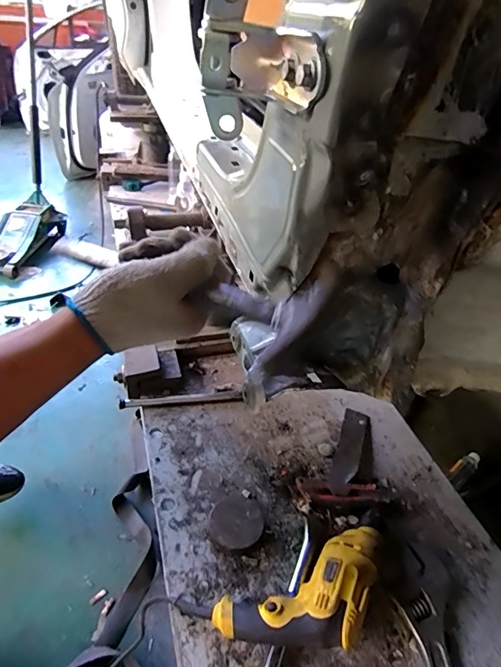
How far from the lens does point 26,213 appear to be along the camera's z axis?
7.736ft

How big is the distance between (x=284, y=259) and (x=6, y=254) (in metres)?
2.184

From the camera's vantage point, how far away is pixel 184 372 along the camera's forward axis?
36.28 inches

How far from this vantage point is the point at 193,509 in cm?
68.6

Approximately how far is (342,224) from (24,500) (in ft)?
4.172

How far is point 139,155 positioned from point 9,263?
857 mm

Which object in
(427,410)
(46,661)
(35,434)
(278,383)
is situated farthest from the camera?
(427,410)

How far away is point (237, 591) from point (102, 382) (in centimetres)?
113.6

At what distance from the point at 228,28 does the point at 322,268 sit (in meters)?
0.180

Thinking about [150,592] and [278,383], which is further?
[150,592]

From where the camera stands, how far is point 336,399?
2.935ft

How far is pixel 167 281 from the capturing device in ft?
1.080

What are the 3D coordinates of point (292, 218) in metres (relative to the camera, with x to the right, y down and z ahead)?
(0.032, -0.088, 0.336)

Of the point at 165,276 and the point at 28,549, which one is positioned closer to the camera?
the point at 165,276

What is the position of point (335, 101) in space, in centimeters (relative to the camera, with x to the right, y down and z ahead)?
(5.1, -13.9, 26.2)

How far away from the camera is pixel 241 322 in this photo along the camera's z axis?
420 mm

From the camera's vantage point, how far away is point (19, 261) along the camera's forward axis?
2.160 m

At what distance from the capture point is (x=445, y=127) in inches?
11.04

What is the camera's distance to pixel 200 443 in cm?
78.7

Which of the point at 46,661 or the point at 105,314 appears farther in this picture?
the point at 46,661

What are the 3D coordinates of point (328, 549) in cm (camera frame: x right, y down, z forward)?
(10.6, 29.3, 59.3)

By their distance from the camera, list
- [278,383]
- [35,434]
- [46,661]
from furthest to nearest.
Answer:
[35,434] > [46,661] > [278,383]

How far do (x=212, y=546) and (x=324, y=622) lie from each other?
0.199 metres
